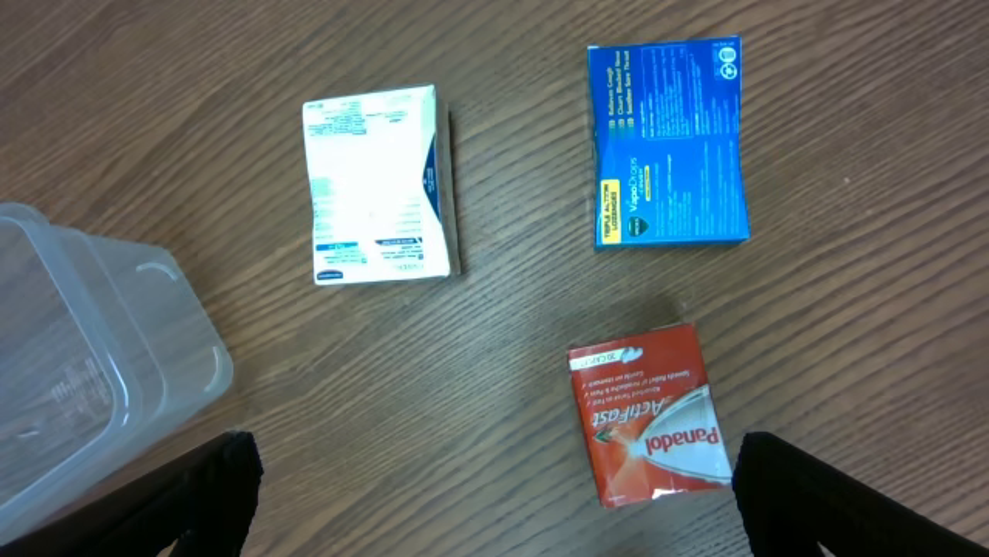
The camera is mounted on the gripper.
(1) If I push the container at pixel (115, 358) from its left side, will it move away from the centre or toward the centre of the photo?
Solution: Toward the centre
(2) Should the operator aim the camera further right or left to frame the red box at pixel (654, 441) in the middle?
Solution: Right
